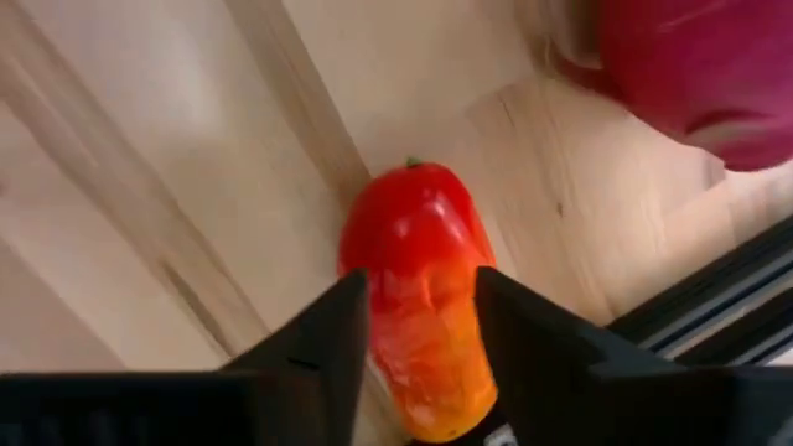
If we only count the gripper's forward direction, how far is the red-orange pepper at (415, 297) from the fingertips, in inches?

0.7 inches

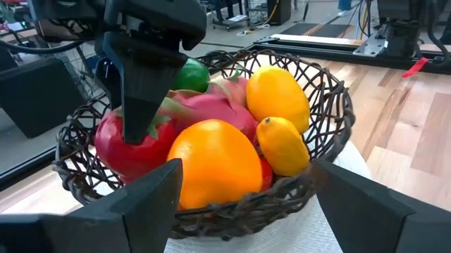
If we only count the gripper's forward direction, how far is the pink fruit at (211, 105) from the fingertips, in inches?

5.7 inches

